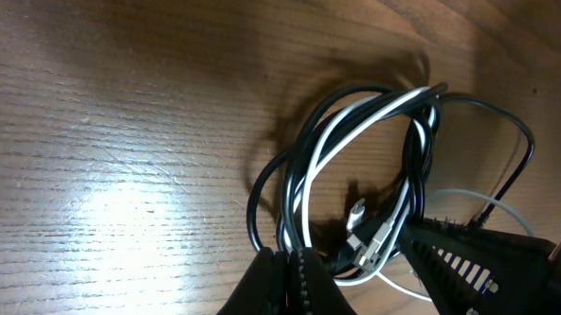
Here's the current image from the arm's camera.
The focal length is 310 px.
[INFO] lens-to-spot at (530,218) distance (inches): 11.8
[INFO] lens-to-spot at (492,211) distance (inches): 10.6
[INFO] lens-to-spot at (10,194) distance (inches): 4.9
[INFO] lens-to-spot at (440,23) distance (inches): 6.8
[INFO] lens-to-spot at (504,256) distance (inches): 5.7
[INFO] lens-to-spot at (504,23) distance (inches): 7.6
